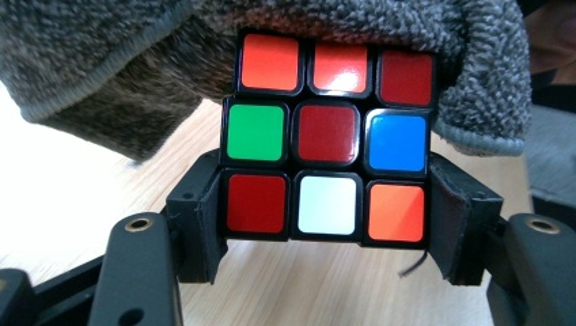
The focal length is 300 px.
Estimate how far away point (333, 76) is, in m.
0.09
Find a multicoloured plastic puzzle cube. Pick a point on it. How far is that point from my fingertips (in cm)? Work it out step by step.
Where the fingertips would meet: at (314, 179), depth ≈ 11.2 cm
Multicoloured plastic puzzle cube: at (329, 109), depth ≈ 8.6 cm
Forward = object depth − fingertip depth = 8.6 − 11.2 = -2.6 cm
Right of the fingertips ≈ 0.2 cm
Down from the fingertips ≈ -2.2 cm
Distance = √(forward² + right² + down²) = √((-2.6)² + 0.2² + (-2.2)²) = 3.4 cm
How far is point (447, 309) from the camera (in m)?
0.17
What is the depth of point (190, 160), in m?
0.26
